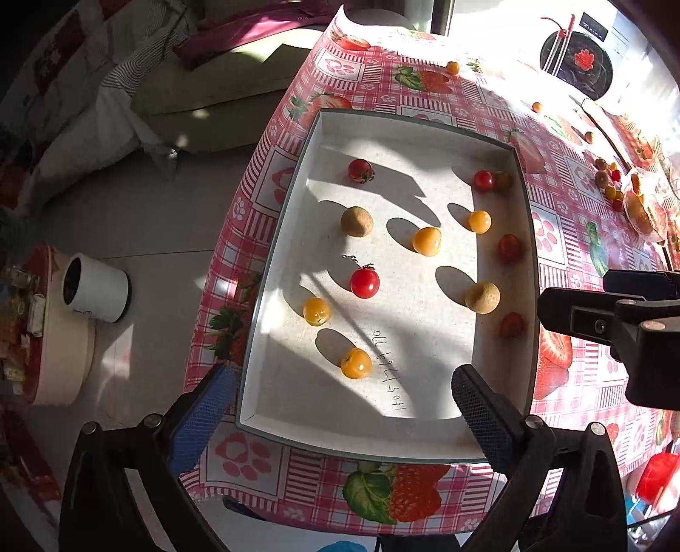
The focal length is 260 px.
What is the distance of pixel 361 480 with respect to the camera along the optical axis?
0.562ft

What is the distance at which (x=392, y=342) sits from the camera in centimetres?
19.6

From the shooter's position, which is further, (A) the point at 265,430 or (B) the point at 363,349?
(B) the point at 363,349

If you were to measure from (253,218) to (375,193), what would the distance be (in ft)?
0.368

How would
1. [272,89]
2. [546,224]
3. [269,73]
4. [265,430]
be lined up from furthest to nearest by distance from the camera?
1. [272,89]
2. [269,73]
3. [546,224]
4. [265,430]

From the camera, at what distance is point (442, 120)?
26.1cm

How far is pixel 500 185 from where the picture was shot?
0.219 metres

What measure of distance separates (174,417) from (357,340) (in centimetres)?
14.8

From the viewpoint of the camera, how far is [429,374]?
188 millimetres

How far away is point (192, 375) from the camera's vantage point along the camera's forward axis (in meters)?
0.158

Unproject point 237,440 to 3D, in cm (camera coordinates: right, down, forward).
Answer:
(-8.7, 12.5, 18.1)

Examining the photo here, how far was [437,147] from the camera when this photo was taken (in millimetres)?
240

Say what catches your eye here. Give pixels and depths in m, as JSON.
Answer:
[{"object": "white tray", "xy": [297, 204], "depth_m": 0.218}, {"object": "orange tomato", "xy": [355, 364], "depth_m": 0.175}]

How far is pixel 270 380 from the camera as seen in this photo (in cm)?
19.4

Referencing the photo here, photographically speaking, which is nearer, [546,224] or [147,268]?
[546,224]

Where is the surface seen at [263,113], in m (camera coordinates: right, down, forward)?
(-0.267, -0.597, 0.711)

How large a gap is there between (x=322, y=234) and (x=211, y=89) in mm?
790

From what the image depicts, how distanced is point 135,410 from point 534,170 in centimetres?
136.2
